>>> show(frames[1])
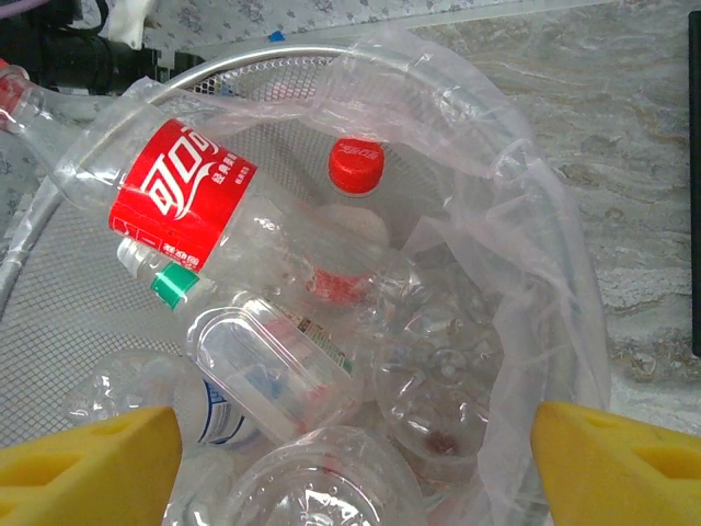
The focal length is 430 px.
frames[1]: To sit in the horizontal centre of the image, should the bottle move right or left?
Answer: right
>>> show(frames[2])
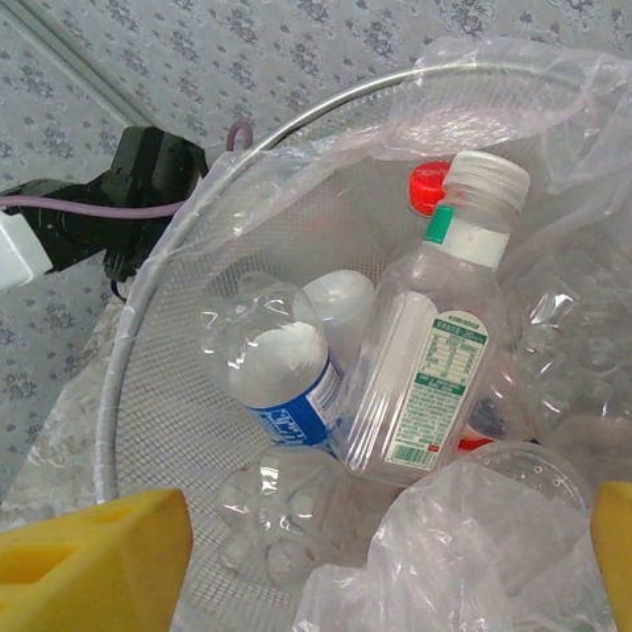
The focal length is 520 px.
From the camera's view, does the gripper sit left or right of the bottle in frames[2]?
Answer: left
